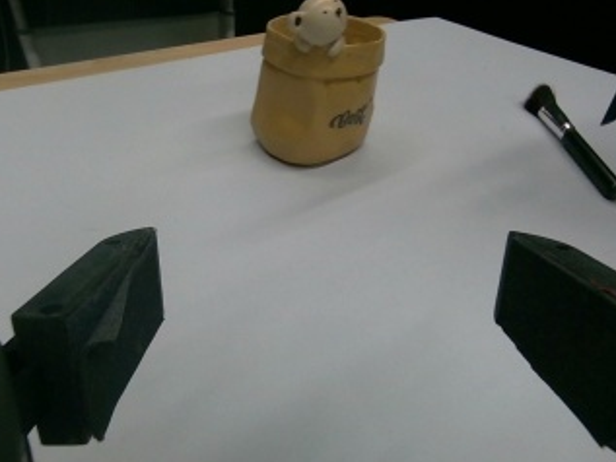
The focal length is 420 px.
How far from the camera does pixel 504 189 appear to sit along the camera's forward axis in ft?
0.939

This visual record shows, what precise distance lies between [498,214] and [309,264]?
0.421ft

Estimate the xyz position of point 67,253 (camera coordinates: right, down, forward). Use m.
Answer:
(-0.120, 0.011, 0.204)

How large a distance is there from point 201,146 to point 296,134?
0.240 feet

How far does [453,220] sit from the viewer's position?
0.254 m

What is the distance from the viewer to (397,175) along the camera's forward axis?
287 millimetres

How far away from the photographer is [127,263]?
0.077 metres

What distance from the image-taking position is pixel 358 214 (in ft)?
0.819

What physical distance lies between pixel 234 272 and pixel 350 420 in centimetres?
8.7

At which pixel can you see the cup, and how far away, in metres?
[317,94], 0.250 metres

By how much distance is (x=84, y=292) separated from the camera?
0.215ft

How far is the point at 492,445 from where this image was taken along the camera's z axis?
0.506 ft

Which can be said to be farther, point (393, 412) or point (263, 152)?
point (263, 152)

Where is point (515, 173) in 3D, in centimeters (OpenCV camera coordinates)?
(14.5, -4.0, 30.2)

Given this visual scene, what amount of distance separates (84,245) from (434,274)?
0.586 feet

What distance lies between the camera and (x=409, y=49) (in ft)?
1.644

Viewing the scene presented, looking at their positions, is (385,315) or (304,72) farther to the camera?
(304,72)

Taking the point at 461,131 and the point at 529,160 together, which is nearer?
the point at 529,160
